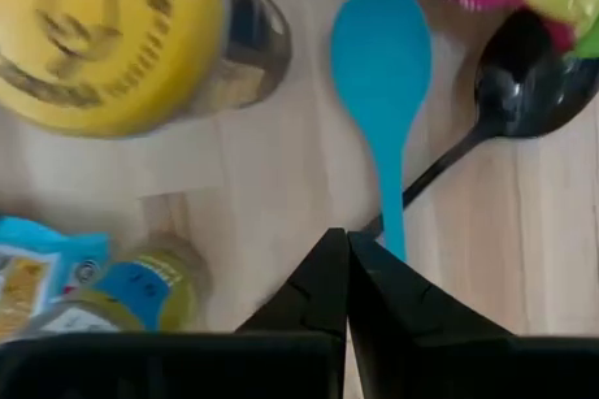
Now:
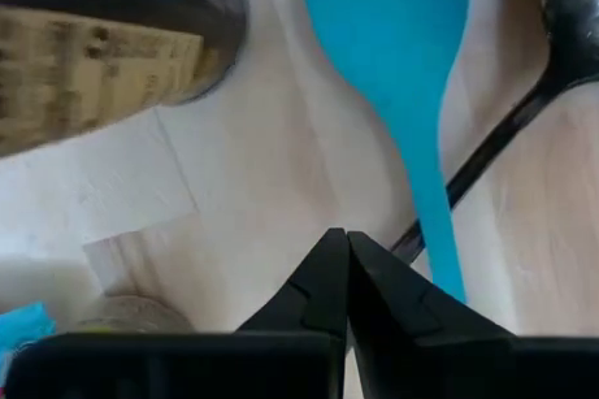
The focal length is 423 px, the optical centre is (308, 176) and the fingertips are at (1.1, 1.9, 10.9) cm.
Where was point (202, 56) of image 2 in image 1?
[263, 81]
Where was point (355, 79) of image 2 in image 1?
[354, 112]
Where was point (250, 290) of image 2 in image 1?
[255, 246]
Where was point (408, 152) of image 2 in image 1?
[379, 165]
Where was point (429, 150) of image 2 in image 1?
[395, 167]
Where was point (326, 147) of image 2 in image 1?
[328, 156]
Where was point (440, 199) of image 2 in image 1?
[397, 201]
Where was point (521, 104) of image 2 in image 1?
[457, 145]
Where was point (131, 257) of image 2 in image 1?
[174, 210]
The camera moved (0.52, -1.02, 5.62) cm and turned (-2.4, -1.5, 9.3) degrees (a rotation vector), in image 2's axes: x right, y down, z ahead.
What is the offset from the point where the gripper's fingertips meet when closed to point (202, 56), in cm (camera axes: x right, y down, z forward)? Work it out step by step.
Match in image 1: (263, 81)
Lens distortion: small
Corrected for the turn = (263, 81) rotated by (2.4, 1.5, -9.3) degrees = (257, 70)
Shift in x = 257 − 202 = 55 px
Pixels from centre = 257 − 308 = -51 px
Depth = (focal length × move right − pixels from centre × move ahead) ÷ shift = (423 × 0.52 − (-51) × 5.62) ÷ 55 = (219.96 − (-286.62)) ÷ 55 = 506.58 ÷ 55 = 9.2 cm
Right of the camera = (x − centre x) × depth ÷ focal length = (202 − 308) × 9.2 ÷ 423 = -2.3 cm
Down from the camera = (y − centre y) × depth ÷ focal length = (56 − 176) × 9.2 ÷ 423 = -2.6 cm
From the fingertips = (right, down, depth) − fingertips = (-2.3, -2.6, 9.2) − (1.1, 1.9, 10.9) = (-3.4, -4.5, -1.7) cm
Between the fingers? no
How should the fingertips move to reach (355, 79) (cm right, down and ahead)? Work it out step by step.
Match in image 1: (354, 112)
Lens distortion: small
Corrected for the turn = (354, 112) rotated by (2.4, 1.5, -9.3) degrees = (353, 86)
Shift in y = 86 − 79 = 7 px, too small to triangulate
Depth by eye ≈ 10.6 cm
Right of the camera = (x − centre x) × depth ÷ focal length = (355 − 308) × 10.6 ÷ 423 = 1.2 cm
Down from the camera = (y − centre y) × depth ÷ focal length = (79 − 176) × 10.6 ÷ 423 = -2.4 cm
From the fingertips = (right, down, depth) − fingertips = (1.2, -2.4, 10.6) − (1.1, 1.9, 10.9) = (0.1, -4.3, -0.3) cm
Between the fingers? no
